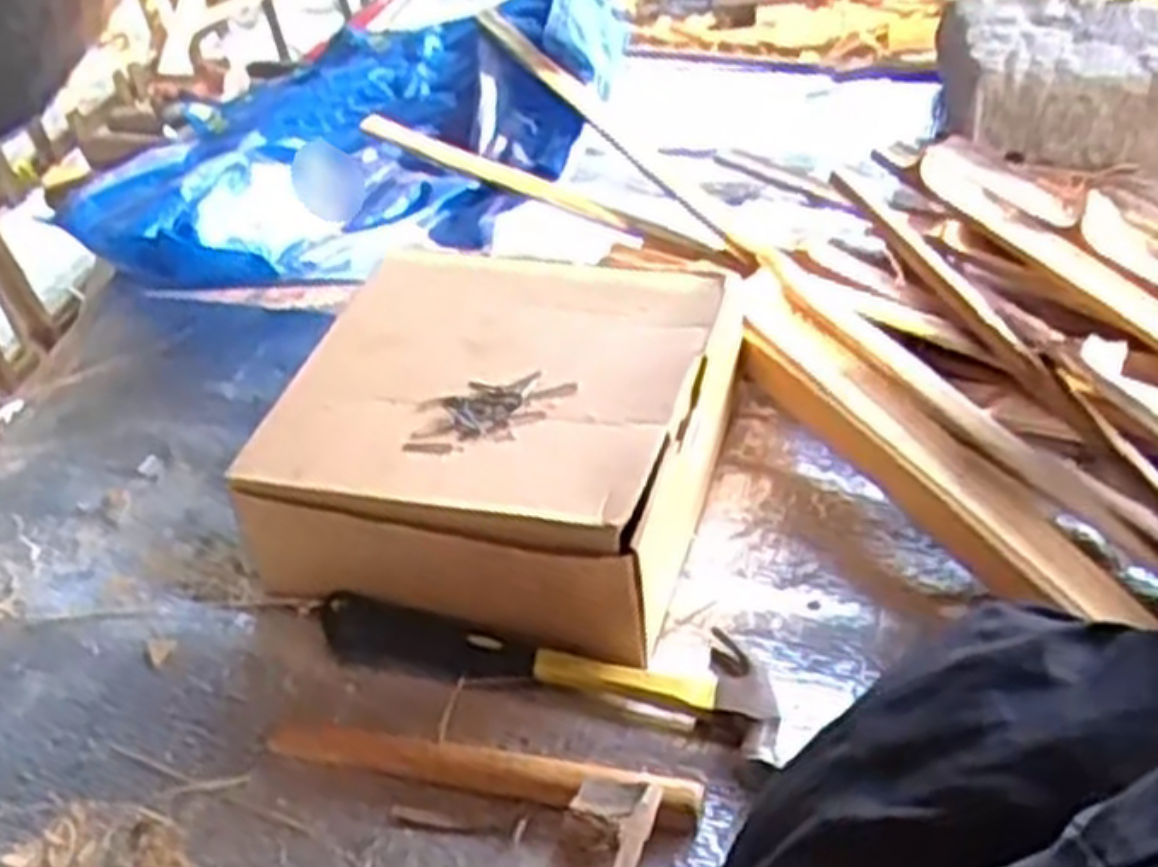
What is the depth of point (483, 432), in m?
0.767
